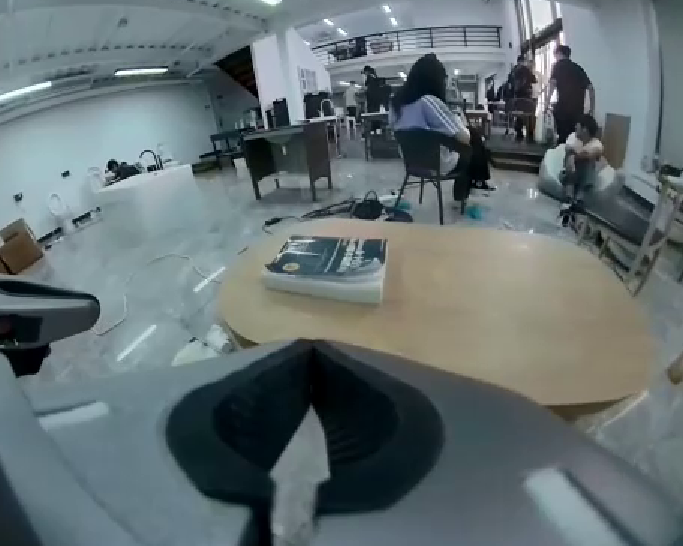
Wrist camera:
Input: Which is the far one, the spot at x=237, y=320 or the spot at x=409, y=267? Reply in plain English.
Output: Given the spot at x=237, y=320 and the spot at x=409, y=267, the farther one from the lens is the spot at x=409, y=267.
Input: What's the depth to the spot at x=205, y=108 in metres? Reply in plain English.
Output: The spot at x=205, y=108 appears at a camera distance of 4.22 m.
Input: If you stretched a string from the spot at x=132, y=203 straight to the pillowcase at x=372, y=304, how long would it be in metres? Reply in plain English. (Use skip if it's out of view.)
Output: skip
Input: Give the pixel coordinates of any table. (Use skip if it's out of view.)
Output: x=505, y=303
